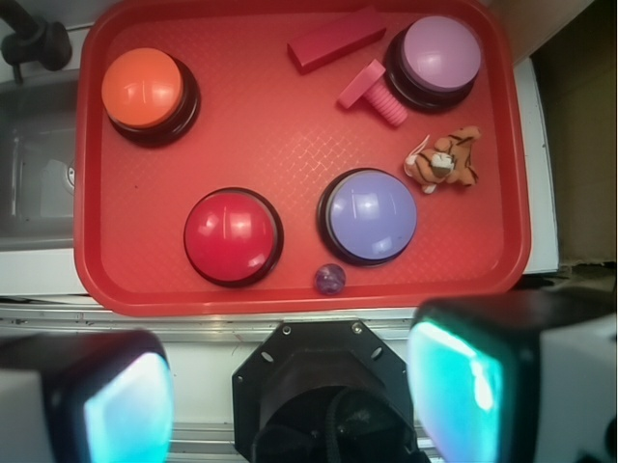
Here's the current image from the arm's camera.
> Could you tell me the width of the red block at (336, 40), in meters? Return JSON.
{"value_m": 0.033}
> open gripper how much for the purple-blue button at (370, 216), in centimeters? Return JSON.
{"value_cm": 8.2}
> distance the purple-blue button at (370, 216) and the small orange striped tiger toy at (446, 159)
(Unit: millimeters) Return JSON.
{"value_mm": 80}
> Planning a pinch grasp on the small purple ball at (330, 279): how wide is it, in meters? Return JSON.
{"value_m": 0.026}
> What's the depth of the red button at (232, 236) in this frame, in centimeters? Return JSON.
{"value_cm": 25.3}
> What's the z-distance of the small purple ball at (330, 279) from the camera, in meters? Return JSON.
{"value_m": 0.274}
